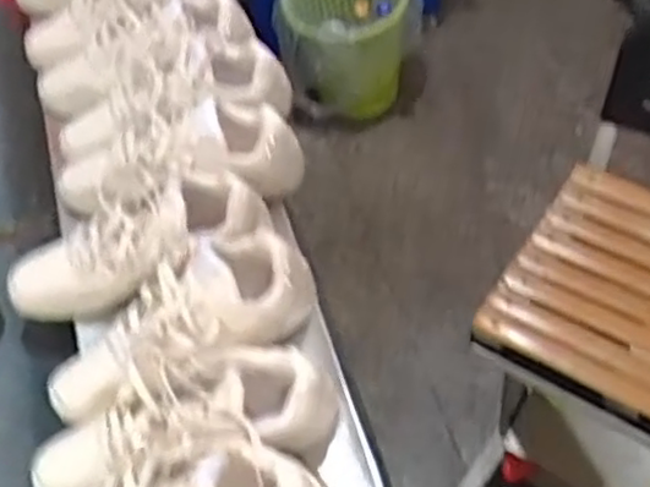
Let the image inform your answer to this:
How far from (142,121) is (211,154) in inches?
5.31

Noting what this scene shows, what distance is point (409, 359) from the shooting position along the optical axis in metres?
1.705

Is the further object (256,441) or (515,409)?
(515,409)

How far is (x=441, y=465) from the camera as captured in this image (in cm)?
157.3

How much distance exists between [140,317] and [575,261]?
528mm

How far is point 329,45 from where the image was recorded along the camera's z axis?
2.213 m

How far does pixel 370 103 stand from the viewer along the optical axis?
244.1cm

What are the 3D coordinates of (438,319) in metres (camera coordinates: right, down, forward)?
(0.250, 0.168, 1.753)

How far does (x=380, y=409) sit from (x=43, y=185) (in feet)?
2.784

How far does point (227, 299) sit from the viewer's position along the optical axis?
77.5 centimetres

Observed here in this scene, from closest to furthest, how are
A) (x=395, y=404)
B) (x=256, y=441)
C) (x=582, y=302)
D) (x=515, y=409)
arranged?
(x=256, y=441), (x=582, y=302), (x=515, y=409), (x=395, y=404)

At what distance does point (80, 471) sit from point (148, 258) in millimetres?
219

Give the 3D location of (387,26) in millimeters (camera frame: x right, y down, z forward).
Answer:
(166, -549, 2132)

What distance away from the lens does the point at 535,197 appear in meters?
2.056

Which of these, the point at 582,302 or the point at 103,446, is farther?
the point at 582,302

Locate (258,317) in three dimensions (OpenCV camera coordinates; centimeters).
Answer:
(-6.1, 7.2, 78.8)

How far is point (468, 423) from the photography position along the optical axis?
1.631m

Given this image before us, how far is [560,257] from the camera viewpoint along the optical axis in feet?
3.283

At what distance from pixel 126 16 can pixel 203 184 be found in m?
0.306

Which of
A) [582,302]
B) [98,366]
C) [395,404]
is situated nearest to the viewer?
[98,366]

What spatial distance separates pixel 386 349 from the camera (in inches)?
67.39

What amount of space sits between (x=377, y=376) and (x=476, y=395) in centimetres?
21.0

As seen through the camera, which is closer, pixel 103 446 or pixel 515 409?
pixel 103 446
